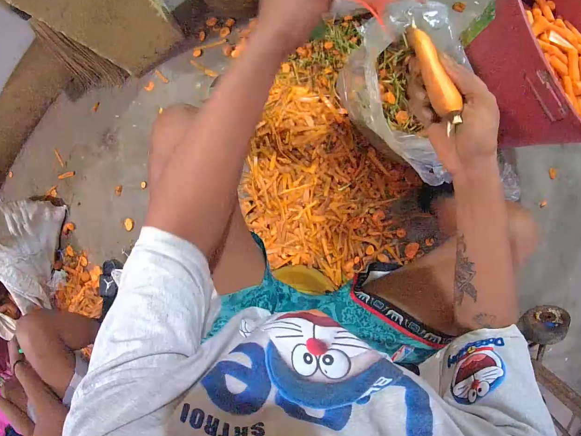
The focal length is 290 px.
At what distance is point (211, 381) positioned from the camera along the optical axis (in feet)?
0.622

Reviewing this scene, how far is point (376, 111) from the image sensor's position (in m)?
0.517

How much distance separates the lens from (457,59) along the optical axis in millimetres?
436

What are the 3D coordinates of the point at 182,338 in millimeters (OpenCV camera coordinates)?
(-90, 96, 206)

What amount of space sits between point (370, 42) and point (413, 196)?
506 millimetres

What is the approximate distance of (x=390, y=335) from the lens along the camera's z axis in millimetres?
400

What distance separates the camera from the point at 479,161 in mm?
224

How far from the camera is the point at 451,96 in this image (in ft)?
0.702

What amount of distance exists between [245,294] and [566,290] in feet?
4.993

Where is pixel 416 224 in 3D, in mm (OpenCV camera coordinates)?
(398, 20, 849)

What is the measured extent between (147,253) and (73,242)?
3.270 feet

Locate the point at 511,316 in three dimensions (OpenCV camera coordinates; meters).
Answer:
(0.269, 0.124, 0.260)

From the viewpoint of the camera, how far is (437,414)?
0.621ft

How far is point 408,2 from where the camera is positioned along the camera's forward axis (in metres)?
0.428

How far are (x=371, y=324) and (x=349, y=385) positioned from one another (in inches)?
7.77

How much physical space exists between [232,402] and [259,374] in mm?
44

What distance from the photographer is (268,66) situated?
0.773 feet
